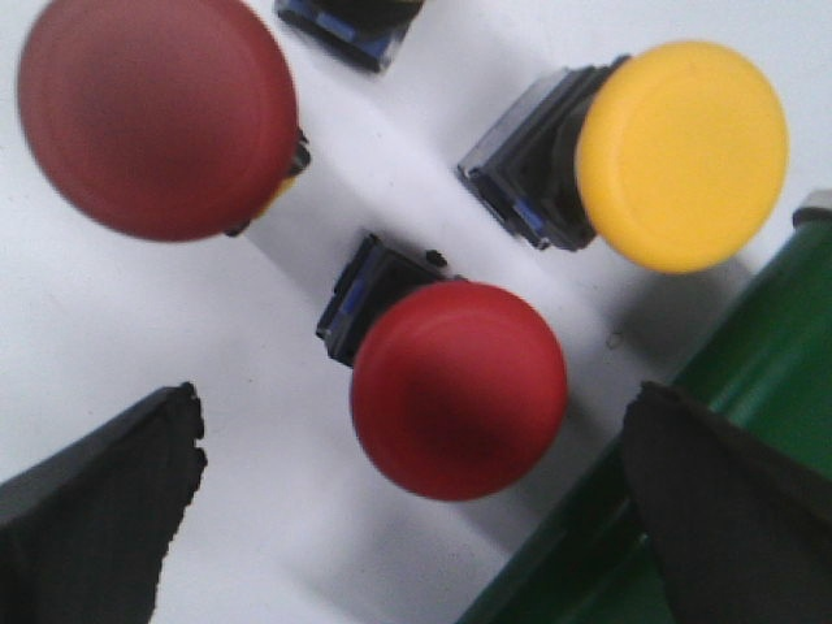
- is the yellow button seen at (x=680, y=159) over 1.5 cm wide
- yes
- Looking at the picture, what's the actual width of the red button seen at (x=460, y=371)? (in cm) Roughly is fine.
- 4 cm
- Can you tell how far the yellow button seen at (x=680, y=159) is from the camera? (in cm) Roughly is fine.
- 11 cm
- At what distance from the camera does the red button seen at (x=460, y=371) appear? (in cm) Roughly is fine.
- 11 cm
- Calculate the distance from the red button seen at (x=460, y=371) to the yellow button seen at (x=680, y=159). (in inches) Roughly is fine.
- 2 in
